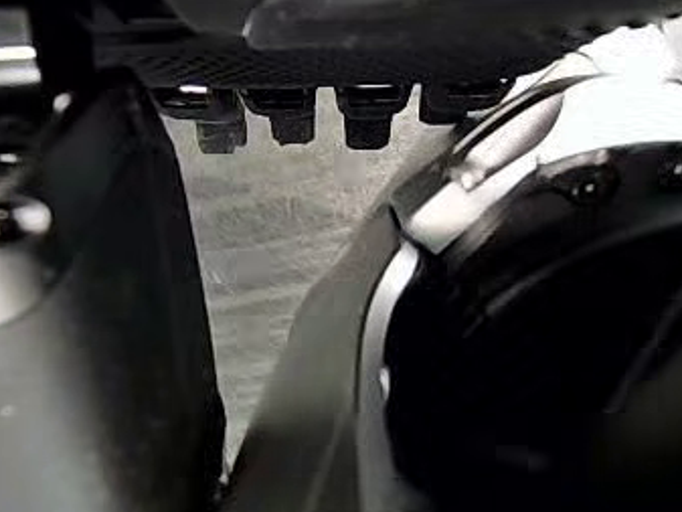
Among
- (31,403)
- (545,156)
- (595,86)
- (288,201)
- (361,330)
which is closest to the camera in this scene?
(31,403)

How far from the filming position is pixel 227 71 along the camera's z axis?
8.2 cm

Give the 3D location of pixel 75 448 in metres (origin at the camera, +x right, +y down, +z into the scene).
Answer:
(-0.022, 0.016, 0.051)

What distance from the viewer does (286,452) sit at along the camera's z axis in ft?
0.231

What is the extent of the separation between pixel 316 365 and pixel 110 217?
0.037 metres

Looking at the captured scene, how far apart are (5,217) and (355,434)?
1.68 inches

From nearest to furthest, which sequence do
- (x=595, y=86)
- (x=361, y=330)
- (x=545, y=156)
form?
(x=361, y=330)
(x=545, y=156)
(x=595, y=86)

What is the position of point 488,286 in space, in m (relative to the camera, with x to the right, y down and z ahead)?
(0.023, 0.005, 0.099)

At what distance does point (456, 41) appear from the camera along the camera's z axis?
6.6cm

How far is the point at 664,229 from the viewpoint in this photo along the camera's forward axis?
0.304 ft

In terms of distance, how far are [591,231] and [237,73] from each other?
0.058 metres

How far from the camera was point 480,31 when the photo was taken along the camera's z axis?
62mm

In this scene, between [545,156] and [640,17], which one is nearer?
[640,17]

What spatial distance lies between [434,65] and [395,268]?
29 mm

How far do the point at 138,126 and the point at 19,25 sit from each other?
13mm

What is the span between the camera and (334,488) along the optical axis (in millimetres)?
64

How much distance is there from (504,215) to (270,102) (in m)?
0.047

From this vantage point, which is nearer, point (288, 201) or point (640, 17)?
point (640, 17)

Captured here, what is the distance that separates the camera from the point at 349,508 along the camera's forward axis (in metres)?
0.062

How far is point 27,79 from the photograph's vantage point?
0.050 m

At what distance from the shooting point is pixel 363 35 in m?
0.062

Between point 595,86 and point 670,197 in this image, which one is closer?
point 670,197

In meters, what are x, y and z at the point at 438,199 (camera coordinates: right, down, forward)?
(0.017, -0.010, 0.109)
